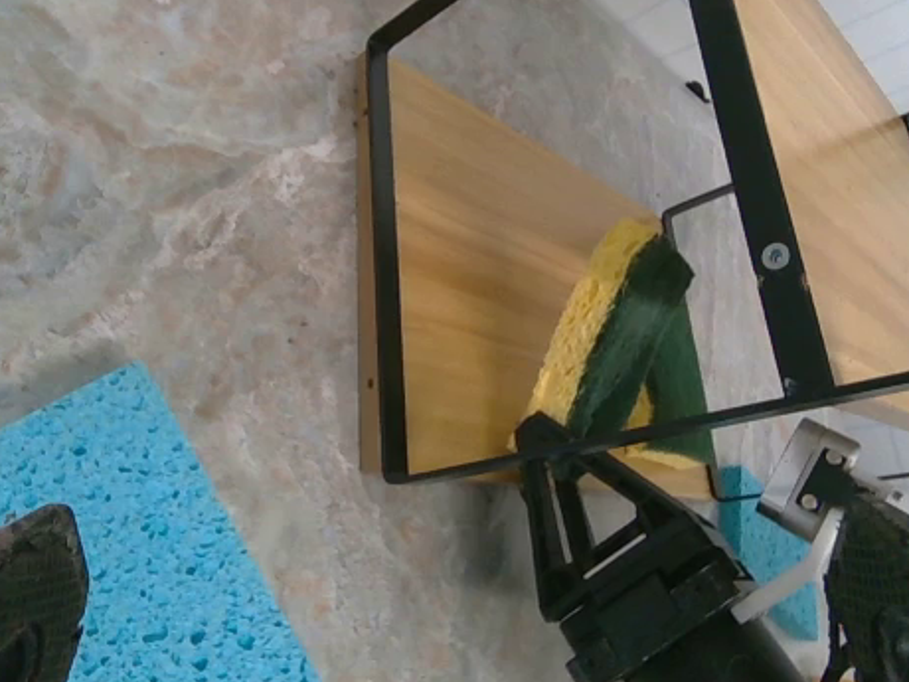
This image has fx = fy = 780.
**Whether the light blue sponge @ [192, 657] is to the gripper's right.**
nope

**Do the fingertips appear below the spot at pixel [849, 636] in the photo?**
Nope.

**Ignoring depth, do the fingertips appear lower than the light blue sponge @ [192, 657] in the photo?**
Nope.

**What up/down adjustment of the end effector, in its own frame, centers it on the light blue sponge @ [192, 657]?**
In gripper coordinates, the vertical correction needed to align with the light blue sponge @ [192, 657] is 12.3 cm down.

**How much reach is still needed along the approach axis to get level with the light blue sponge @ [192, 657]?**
The light blue sponge @ [192, 657] is 7.4 cm ahead.

